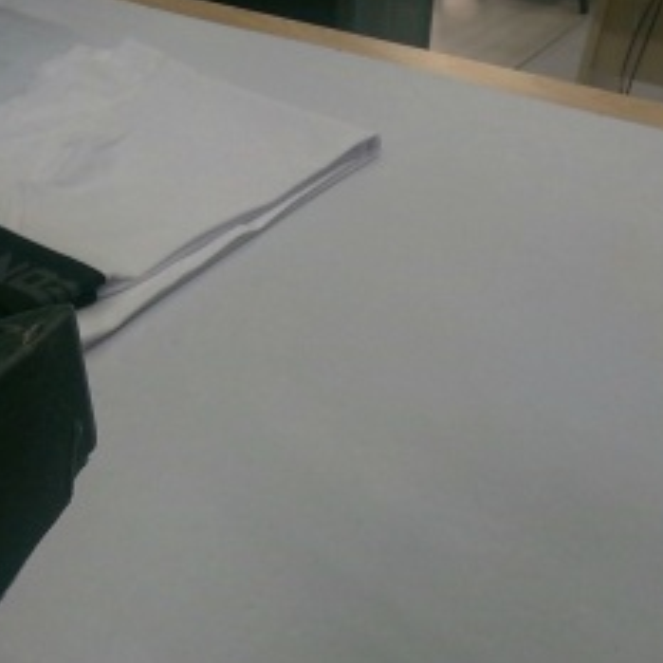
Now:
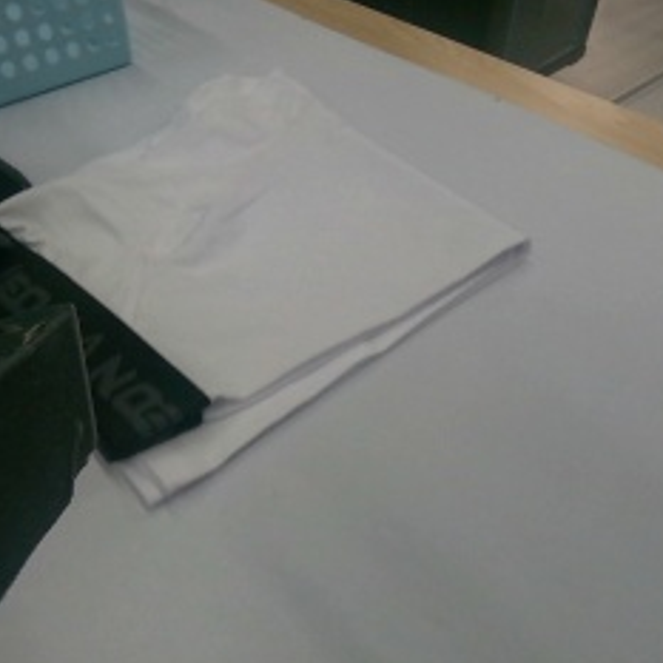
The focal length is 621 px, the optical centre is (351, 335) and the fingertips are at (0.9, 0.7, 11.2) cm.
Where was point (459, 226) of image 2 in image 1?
[315, 133]
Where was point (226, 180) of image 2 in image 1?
[91, 122]
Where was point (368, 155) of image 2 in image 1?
[227, 92]
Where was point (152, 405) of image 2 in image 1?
[48, 281]
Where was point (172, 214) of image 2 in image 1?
[43, 151]
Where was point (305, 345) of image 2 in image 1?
[188, 231]
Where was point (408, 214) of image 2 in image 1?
[268, 130]
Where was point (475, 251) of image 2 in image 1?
[332, 148]
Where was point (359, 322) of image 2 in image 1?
[234, 210]
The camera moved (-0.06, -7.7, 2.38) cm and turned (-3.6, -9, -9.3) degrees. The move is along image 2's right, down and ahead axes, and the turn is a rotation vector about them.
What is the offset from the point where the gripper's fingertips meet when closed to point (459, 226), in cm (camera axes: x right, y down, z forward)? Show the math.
In image 1: (315, 133)
Lens distortion: small
Corrected for the turn = (315, 133) rotated by (3.6, 9, 9.3) degrees = (450, 92)
Disparity in y = 92 − 226 = -134 px
Pixels from centre = 92 − 335 = -243 px
Depth = (focal length × move down − pixels from centre × move ahead) / disparity = (621 × (-7.7) − (-243) × 2.38) / (-134) = (-4781.7 − (-578.34)) / (-134) = -4203.36 / (-134) = 31.4 cm
Right of the camera = (x − centre x) × depth / focal length = (459 − 351) × 31.4 / 621 = 5.5 cm
Down from the camera = (y − centre y) × depth / focal length = (226 − 335) × 31.4 / 621 = -5.5 cm
From the fingertips = (right, down, depth) − fingertips = (5.5, -5.5, 31.4) − (0.9, 0.7, 11.2) = (4.6, -6.2, 20.2) cm
Is that point where the fingertips would close? no
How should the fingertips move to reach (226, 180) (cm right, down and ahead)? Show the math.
In image 1: (91, 122)
Lens distortion: small
Corrected for the turn = (91, 122) rotated by (3.6, 9, 9.3) degrees = (233, 58)
Disparity in y = 58 − 180 = -122 px
Pixels from centre = 58 − 335 = -277 px
Depth = (focal length × move down − pixels from centre × move ahead) / disparity = (621 × (-7.7) − (-277) × 2.38) / (-122) = (-4781.7 − (-659.26)) / (-122) = -4122.44 / (-122) = 33.8 cm
Right of the camera = (x − centre x) × depth / focal length = (226 − 351) × 33.8 / 621 = -6.8 cm
Down from the camera = (y − centre y) × depth / focal length = (180 − 335) × 33.8 / 621 = -8.4 cm
From the fingertips = (right, down, depth) − fingertips = (-6.8, -8.4, 33.8) − (0.9, 0.7, 11.2) = (-7.7, -9.1, 22.6) cm
Is that point where the fingertips would close? no
